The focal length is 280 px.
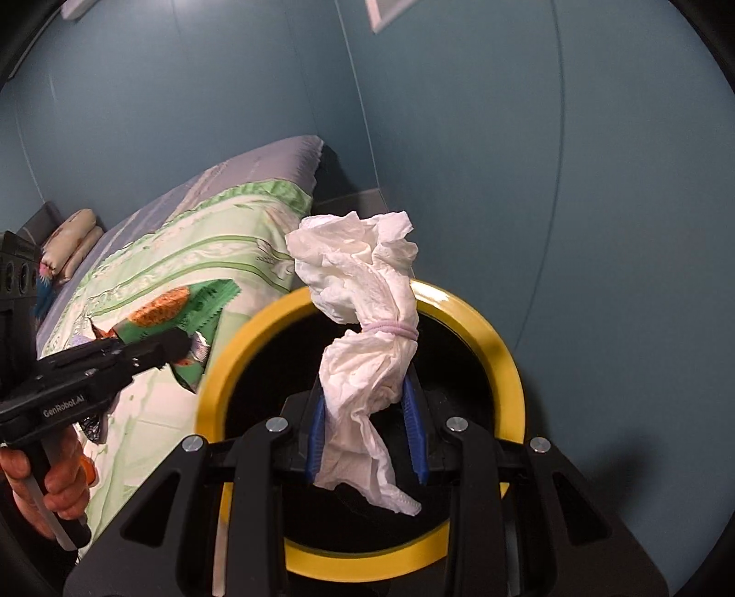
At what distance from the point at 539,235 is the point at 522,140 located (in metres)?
0.089

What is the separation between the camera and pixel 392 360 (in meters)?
0.106

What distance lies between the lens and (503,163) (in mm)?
243

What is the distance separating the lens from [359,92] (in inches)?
48.62

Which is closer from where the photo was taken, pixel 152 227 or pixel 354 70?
pixel 152 227

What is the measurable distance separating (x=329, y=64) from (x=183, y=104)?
866 mm

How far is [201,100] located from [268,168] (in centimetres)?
87.4

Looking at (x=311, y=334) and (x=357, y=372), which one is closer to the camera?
(x=357, y=372)

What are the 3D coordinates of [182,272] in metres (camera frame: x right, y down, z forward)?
(-0.333, -0.048, 0.432)

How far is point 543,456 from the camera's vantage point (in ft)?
0.199

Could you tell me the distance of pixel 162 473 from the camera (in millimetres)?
52

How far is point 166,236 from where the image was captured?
0.609 metres

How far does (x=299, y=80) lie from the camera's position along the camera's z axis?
1.142 metres

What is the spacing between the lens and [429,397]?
9.4cm

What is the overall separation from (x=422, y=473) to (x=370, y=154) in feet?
5.570

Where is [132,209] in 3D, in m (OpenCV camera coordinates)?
(-1.680, -0.644, 1.429)

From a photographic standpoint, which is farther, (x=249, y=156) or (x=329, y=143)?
(x=329, y=143)

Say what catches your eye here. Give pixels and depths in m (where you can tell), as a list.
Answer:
- thin purple band (390, 329)
- crumpled white tissue wad (363, 293): 0.119 m
